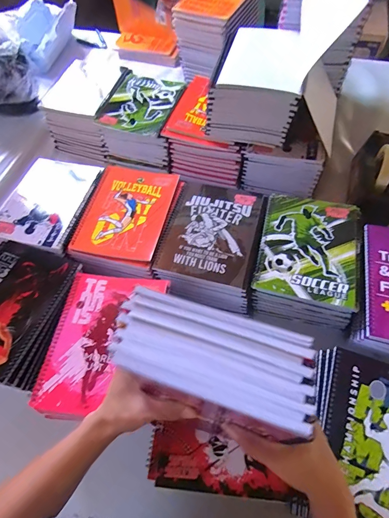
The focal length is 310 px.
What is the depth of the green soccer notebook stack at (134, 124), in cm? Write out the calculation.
Edges: (146, 76), (127, 162)
Real size ~ 21.2 cm
Apparent size = sqrt((146 - 127)**2 + (162 - 76)**2) = 88 px
Depth = focal length * real size / apparent size = 310 * 21.2 / 88 = 74.7 cm
